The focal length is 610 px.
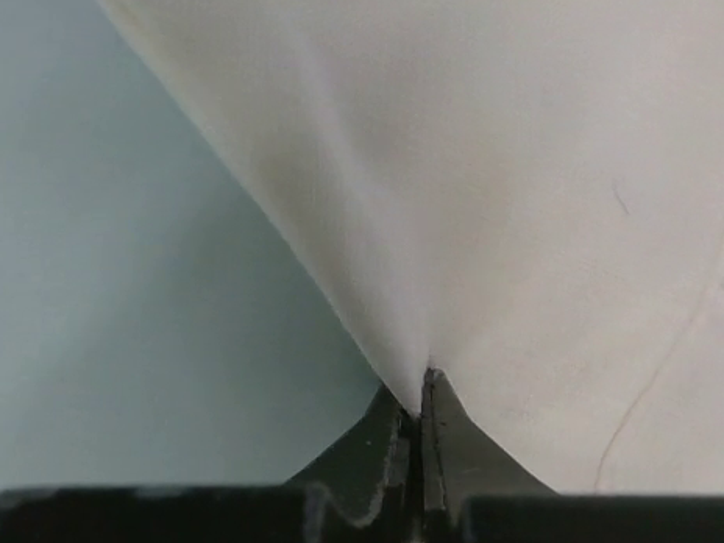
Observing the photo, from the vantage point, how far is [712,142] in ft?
0.550

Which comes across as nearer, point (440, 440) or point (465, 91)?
point (440, 440)

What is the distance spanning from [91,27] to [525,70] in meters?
0.098

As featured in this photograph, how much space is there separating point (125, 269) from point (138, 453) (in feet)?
0.133

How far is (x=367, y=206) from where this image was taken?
0.473 feet

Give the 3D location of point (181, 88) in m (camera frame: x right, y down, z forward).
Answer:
(-0.038, -0.038, 0.135)

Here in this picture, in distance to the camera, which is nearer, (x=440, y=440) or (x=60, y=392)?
(x=440, y=440)

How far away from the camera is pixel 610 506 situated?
32 millimetres

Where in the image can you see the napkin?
(571, 167)

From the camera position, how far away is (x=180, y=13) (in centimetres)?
13.3

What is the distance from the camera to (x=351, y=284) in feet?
0.476

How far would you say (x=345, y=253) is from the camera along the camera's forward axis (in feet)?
0.472

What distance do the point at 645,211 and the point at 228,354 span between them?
11.6 cm

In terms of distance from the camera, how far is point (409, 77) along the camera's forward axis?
146 millimetres

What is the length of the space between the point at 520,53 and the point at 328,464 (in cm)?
11.4

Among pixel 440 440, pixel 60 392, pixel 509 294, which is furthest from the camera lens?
pixel 509 294

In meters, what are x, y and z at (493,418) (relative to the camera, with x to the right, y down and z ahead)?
(0.035, 0.039, 0.157)

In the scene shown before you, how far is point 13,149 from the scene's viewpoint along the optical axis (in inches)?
5.04
